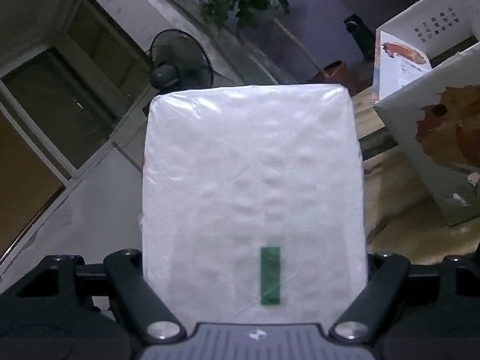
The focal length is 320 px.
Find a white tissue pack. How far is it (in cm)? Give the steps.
Location: (252, 220)
Endpoints: (142, 212), (363, 206)
Size in the image = √((363 - 142)² + (212 - 206)²) = 221 px
Physical size ≈ 6.6 cm
Depth = focal length · physical size / size in the image = 320 · 6.6 / 221 = 9.6 cm
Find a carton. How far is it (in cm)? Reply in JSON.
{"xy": [469, 71], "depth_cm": 24.8}
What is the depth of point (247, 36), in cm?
184.6
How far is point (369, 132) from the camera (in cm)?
74.8
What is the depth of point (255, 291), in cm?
8.5
